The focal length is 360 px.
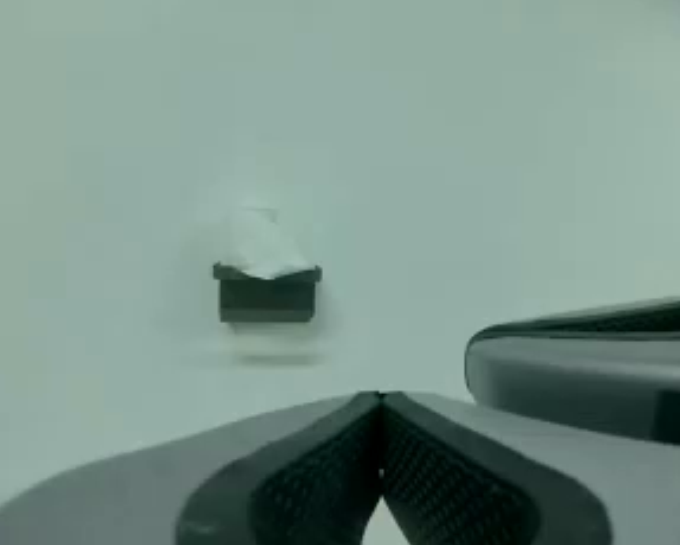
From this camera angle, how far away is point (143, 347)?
618 mm

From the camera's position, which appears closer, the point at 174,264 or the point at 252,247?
the point at 252,247

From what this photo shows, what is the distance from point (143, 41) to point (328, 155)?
0.428 m

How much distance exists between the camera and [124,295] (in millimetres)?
603

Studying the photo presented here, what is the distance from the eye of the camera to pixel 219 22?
0.580m

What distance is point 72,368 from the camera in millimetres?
596

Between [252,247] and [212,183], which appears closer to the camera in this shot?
[252,247]

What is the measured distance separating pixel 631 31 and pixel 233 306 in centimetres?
140.2

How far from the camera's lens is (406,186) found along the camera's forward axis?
67.7 cm

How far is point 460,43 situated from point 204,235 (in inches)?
26.84

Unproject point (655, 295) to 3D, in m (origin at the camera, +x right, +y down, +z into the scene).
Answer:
(0.943, 0.099, 0.857)

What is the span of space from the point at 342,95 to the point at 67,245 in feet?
1.922

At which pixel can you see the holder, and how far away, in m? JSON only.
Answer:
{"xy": [268, 297], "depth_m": 0.643}

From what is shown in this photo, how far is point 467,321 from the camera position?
0.731 meters

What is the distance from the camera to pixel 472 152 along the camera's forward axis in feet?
2.290

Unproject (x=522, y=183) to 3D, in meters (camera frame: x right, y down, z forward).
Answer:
(0.412, -0.194, 0.727)

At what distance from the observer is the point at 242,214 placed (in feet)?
1.849

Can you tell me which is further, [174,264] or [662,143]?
[662,143]
